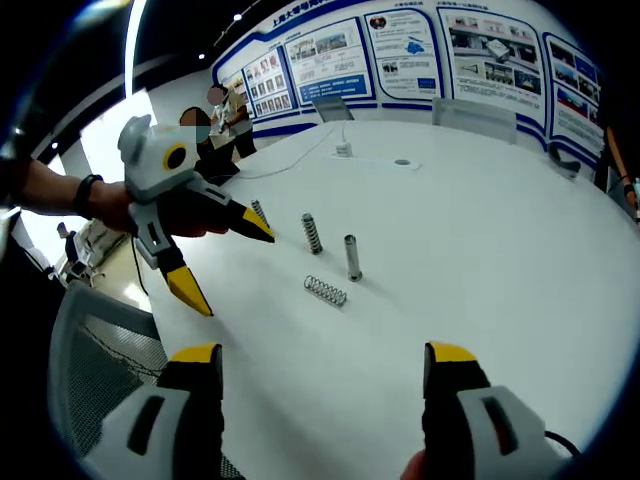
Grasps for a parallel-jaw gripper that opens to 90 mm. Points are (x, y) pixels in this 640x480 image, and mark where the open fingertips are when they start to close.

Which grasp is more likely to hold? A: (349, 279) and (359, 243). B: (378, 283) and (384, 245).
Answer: A

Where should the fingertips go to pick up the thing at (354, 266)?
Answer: [[331, 258], [375, 261]]

